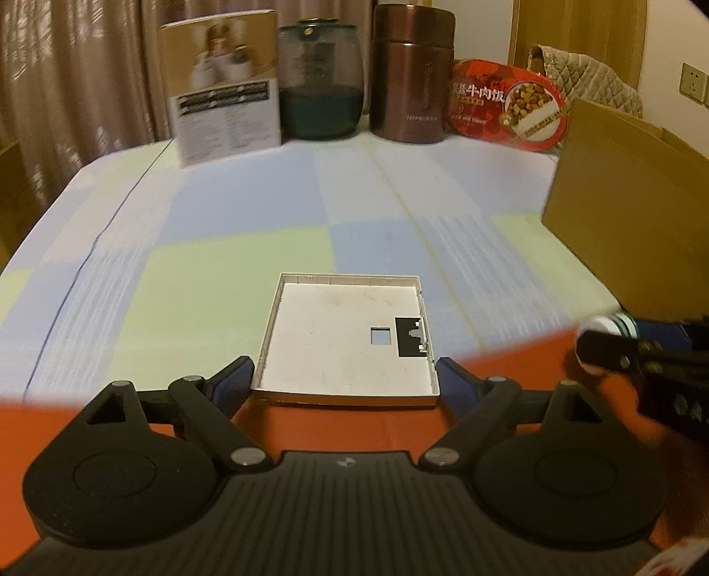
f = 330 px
spatial distance the tabletop seen at (230, 248) to the shallow white plastic tray seen at (345, 341):
12.3cm
the shallow white plastic tray seen at (345, 341) observed depth:
16.9cm
distance camera to the surface at (394, 342):
16.8cm
